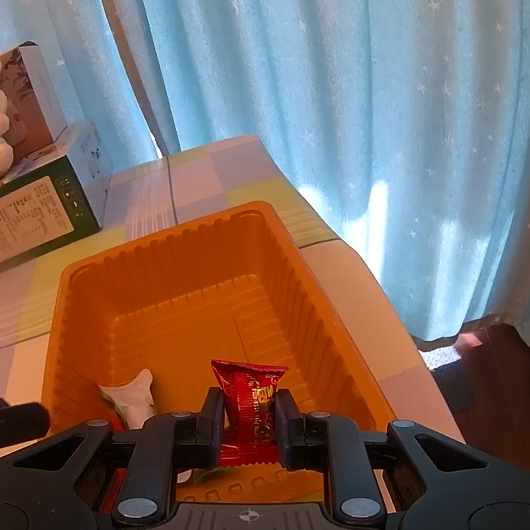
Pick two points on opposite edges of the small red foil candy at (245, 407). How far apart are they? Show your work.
Real size ≈ 3.8 cm
Opposite edges: (240, 464), (249, 364)
Apparent size = sqrt((249 - 240)^2 + (464 - 364)^2) = 100 px
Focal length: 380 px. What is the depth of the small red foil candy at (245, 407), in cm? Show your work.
Distance from the camera = focal length * real size / apparent size = 380 * 3.8 / 100 = 14.4 cm
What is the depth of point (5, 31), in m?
0.532
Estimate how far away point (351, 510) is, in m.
0.056
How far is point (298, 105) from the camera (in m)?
0.671
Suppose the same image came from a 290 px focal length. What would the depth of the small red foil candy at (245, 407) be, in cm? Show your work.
Distance from the camera = focal length * real size / apparent size = 290 * 3.8 / 100 = 11.0 cm
